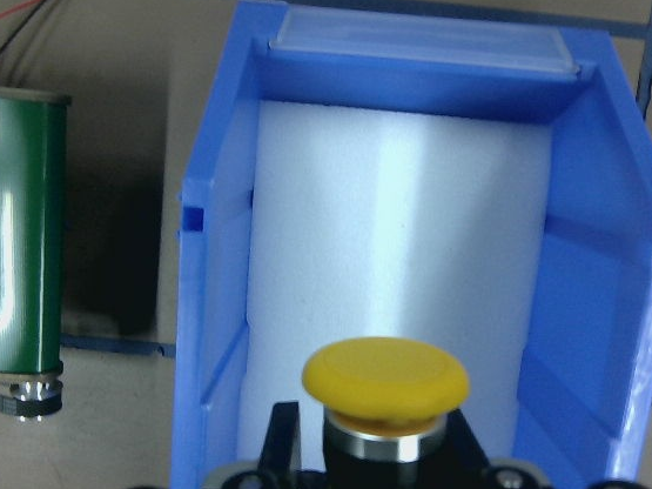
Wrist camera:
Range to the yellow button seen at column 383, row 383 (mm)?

It's roughly 136 mm from the lens.

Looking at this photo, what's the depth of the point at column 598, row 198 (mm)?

About 267 mm.

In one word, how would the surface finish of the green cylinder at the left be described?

Shiny

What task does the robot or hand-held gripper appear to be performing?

It appears to be handling a yellow-capped object over a blue bin.

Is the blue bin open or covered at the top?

Open at the top

